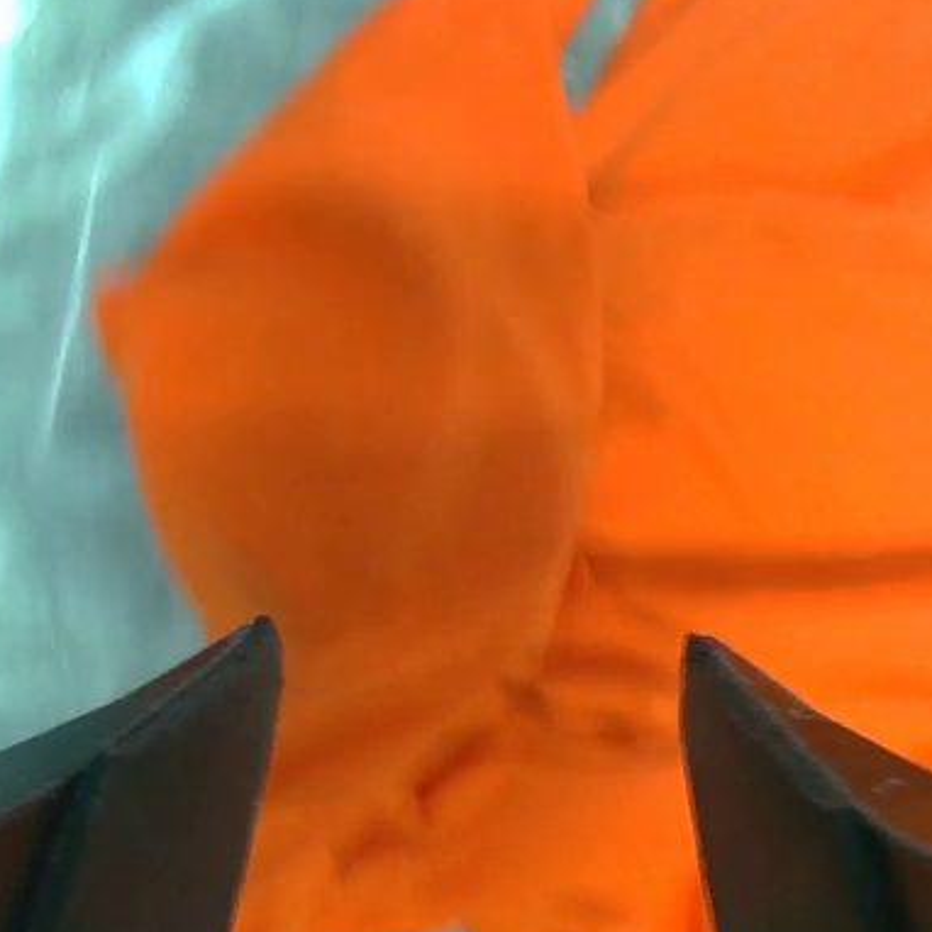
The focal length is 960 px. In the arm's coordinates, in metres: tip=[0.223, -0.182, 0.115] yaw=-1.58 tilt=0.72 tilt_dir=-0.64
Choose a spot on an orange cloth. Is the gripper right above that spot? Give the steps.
Orange cloth: at (857, 350)
Going straight down, the gripper lands at: (341, 526)
Offset right in the picture ~ 0.166 m
Offset up in the picture ~ 0.029 m
Picture right, in the arm's axes = (cos(yaw), sin(yaw)) = (cos(-1.58), sin(-1.58)) = (-0.009, -1.000)
Picture up, in the arm's axes = (-sin(yaw), cos(yaw)) = (1.000, -0.009)
Move = offset right * picture right + offset up * picture up = 0.166 * (-0.009, -1.000) + 0.029 * (1.000, -0.009) = (0.028, -0.166) m
Target = tip + move = (0.223, -0.182) + (0.028, -0.166) = (0.251, -0.348) m
Length of the move = sqrt(0.028**2 + (-0.166)**2) = 0.168 m
Lined up (within 0.02 m)? 0.168 >= 0.02, so no
